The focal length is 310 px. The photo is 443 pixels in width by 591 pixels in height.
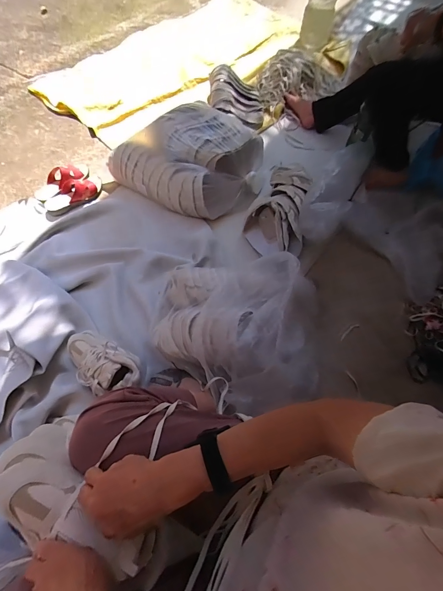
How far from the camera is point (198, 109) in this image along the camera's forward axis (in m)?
1.111

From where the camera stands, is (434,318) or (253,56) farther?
(253,56)

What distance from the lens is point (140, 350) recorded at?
90.9 cm

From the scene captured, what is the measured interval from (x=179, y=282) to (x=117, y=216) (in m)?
0.459

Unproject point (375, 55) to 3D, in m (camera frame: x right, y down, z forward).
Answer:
(0.568, -0.888, 1.132)

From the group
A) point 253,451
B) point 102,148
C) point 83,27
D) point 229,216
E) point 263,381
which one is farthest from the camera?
point 83,27

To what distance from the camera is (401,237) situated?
1.095 meters

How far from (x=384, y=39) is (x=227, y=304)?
1163 mm

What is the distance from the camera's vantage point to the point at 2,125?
142.0cm

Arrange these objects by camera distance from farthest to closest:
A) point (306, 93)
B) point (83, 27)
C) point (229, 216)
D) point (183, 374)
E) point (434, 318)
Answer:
point (83, 27), point (306, 93), point (229, 216), point (434, 318), point (183, 374)

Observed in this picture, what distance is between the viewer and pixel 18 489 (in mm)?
376

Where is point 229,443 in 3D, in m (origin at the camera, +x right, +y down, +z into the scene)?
(0.009, 0.172, 0.355)

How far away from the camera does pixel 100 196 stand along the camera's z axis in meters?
1.210

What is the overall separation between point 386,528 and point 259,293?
2.005 feet

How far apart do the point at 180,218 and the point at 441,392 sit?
1009 mm

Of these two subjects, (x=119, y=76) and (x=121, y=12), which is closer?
(x=119, y=76)

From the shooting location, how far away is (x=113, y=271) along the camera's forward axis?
40.18 inches

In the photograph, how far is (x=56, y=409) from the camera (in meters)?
0.801

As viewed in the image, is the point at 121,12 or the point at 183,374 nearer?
the point at 183,374

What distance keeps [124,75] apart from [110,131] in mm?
515

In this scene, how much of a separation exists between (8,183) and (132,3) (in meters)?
1.736

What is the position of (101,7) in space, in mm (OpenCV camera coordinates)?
(-804, -1936, 2055)

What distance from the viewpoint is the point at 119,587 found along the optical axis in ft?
1.275
